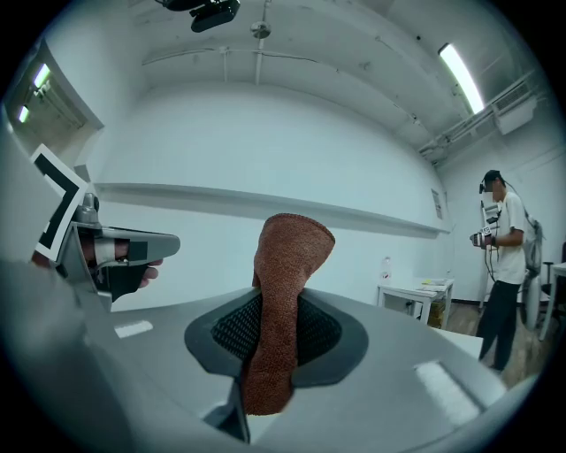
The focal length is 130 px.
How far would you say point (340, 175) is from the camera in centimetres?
112.0

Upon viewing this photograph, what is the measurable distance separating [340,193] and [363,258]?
0.65m

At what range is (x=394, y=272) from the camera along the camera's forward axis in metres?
1.19

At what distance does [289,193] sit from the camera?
38.23 inches

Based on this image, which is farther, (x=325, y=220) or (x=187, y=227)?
(x=325, y=220)

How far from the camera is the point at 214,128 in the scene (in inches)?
38.27

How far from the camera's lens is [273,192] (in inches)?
37.27

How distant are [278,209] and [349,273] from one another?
84.4 centimetres

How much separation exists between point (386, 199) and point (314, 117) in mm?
1196

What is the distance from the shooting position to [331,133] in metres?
1.23

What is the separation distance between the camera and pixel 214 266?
858 millimetres

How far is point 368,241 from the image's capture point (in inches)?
46.33

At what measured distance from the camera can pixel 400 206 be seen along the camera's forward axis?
4.051ft

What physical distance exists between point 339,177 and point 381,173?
65.8 cm

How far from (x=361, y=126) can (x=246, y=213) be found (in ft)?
6.03

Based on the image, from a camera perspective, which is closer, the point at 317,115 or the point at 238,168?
the point at 238,168

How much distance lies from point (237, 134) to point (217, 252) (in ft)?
3.26

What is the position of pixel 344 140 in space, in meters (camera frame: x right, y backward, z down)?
(0.666, -1.253, -0.902)

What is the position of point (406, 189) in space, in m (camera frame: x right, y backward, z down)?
(1.590, -1.342, -0.425)

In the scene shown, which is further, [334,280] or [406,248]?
[406,248]

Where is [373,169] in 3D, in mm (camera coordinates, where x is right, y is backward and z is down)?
(993, -1252, -586)
